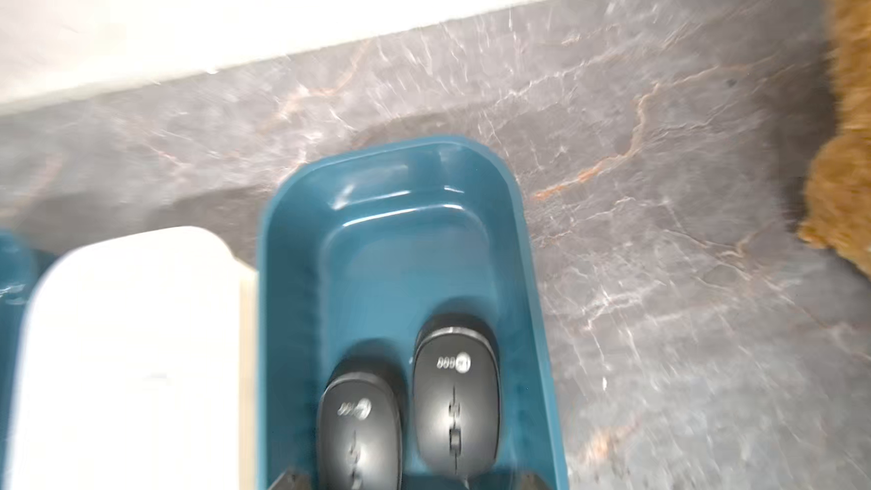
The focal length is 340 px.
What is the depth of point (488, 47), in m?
0.285
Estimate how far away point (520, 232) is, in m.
0.186
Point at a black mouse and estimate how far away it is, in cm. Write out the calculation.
Position in the image: (454, 363)
Edge pixels: (413, 398), (499, 398)
Span in the image = 499 - 413 = 86 px
Real span: about 5.4 cm
Depth = focal length * real span / span in the image = 340 * 5.4 / 86 = 21.3 cm
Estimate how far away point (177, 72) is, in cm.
34.1
